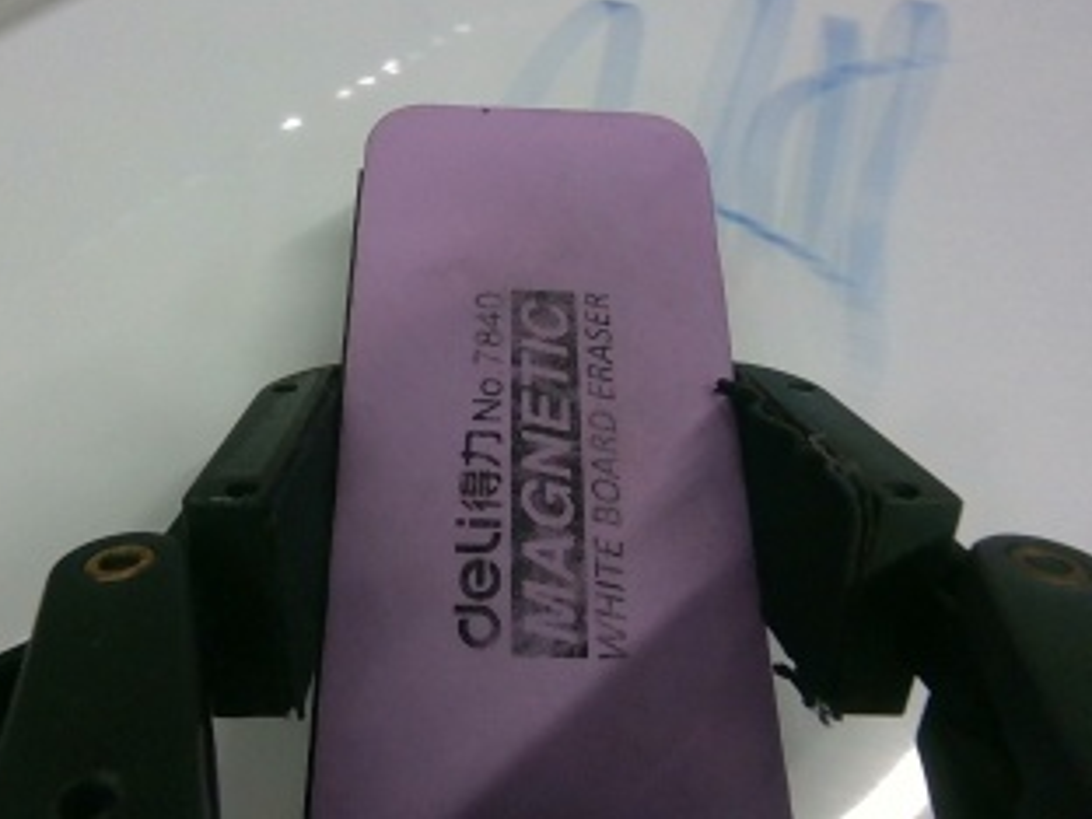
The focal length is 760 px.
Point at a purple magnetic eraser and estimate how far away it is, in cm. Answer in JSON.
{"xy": [547, 687], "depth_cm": 7.5}
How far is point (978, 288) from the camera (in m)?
0.13
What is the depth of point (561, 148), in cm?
9.8
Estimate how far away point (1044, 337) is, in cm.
13.0
